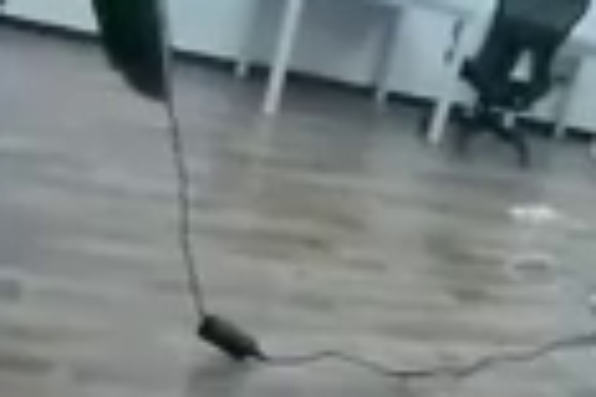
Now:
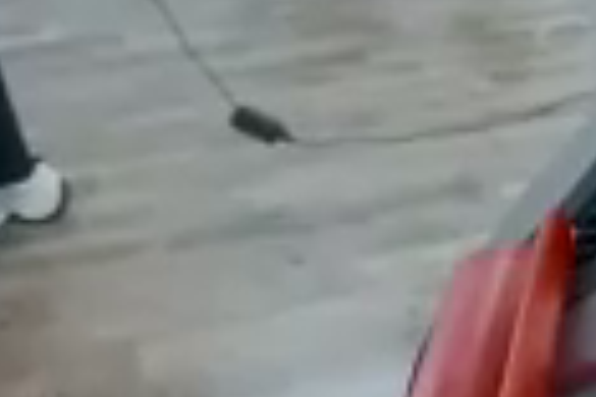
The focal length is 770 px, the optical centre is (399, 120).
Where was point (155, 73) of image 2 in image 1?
[113, 207]
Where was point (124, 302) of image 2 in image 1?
out of view
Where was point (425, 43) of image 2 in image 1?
[393, 247]
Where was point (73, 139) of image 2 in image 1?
[10, 243]
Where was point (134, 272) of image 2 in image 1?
[30, 389]
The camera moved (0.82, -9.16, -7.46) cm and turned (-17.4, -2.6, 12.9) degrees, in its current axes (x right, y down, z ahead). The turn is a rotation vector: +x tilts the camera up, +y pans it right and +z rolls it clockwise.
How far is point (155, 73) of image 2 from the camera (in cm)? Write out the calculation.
Same point in image 1: (113, 207)
Lens distortion: too large to triangulate
Depth ≈ 219.6 cm
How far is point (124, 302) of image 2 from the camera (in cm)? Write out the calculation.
Same point in image 1: out of view, so can't triangulate
Depth ≈ 133.8 cm
